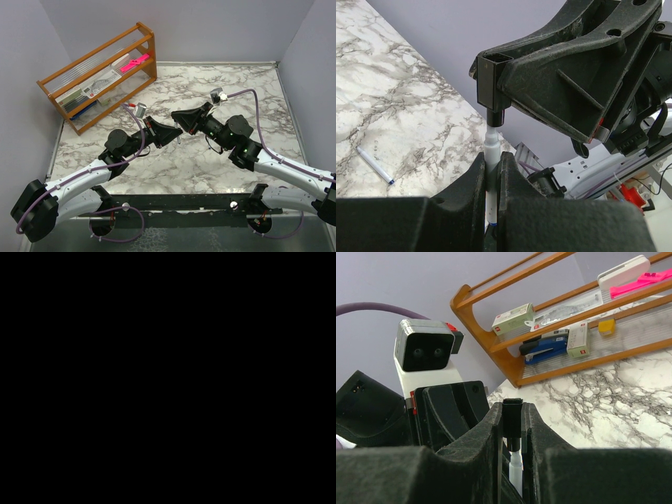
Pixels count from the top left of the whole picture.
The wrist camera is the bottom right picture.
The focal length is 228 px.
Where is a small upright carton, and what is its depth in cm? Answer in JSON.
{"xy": [577, 339], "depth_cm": 62.0}
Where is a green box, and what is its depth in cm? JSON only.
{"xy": [513, 318], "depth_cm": 58.5}
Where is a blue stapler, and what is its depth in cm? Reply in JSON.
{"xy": [546, 349], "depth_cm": 68.1}
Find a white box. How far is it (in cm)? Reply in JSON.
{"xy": [622, 269], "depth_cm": 48.3}
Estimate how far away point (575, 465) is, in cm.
3.3
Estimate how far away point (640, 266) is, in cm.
46.7
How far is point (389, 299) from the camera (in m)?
0.56
